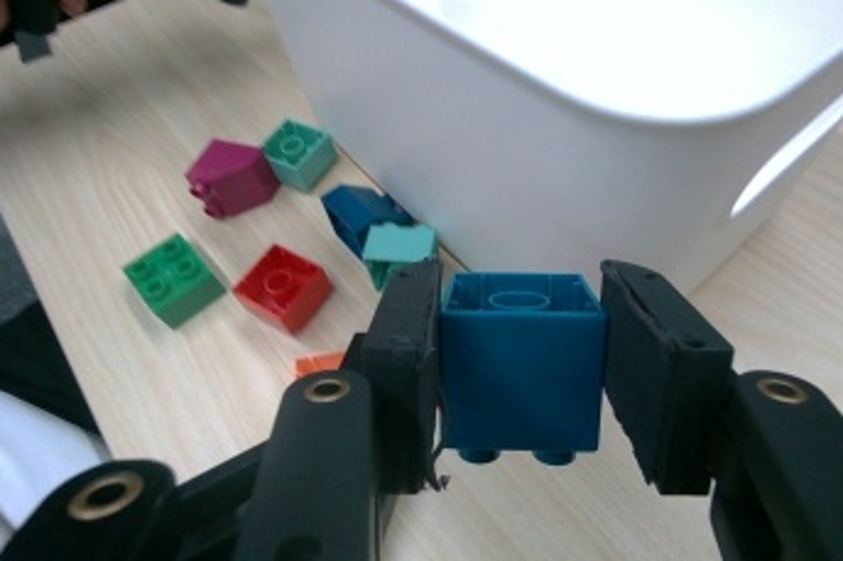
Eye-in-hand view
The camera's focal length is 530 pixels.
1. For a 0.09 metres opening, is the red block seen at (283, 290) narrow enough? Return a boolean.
true
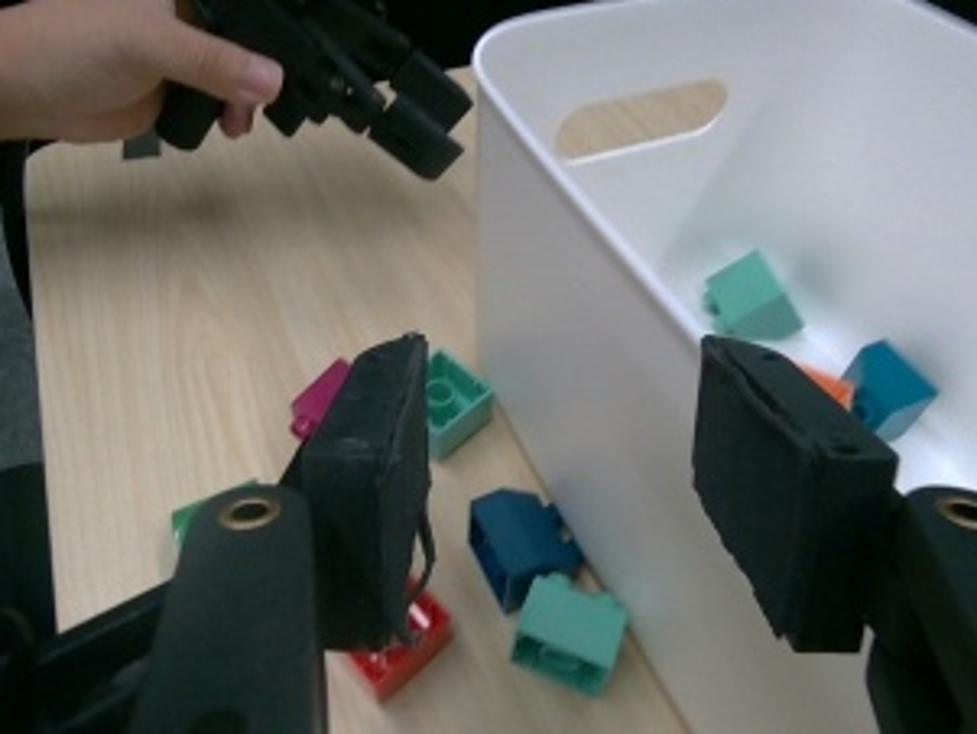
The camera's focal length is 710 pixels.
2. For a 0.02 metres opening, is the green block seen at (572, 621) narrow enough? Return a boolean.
false
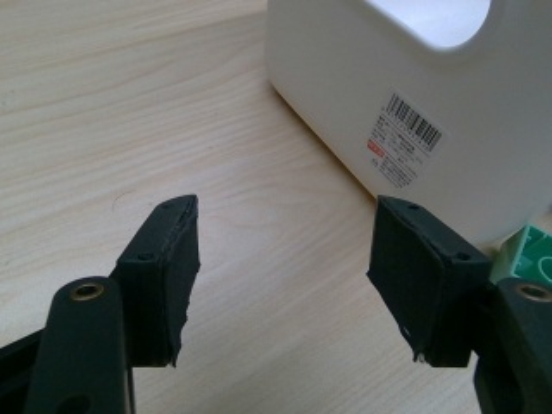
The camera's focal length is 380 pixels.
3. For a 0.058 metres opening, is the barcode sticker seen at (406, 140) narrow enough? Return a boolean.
true
